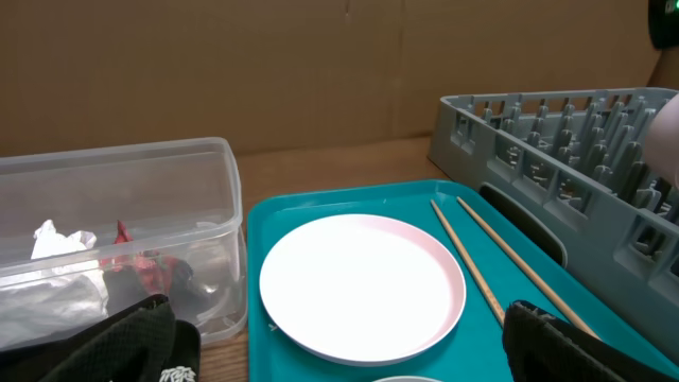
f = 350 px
| point (575, 179) z-depth | 333 mm. |
| point (470, 137) depth (from camera) | 487 mm. |
| camera-to-point (629, 230) distance | 288 mm. |
| point (387, 265) to point (629, 230) straight line | 210 mm. |
| larger camera distance point (387, 265) or point (608, 64) | Point (608, 64). |
| measured depth of point (578, 275) | 335 mm. |
| point (575, 179) → point (620, 301) length | 115 mm. |
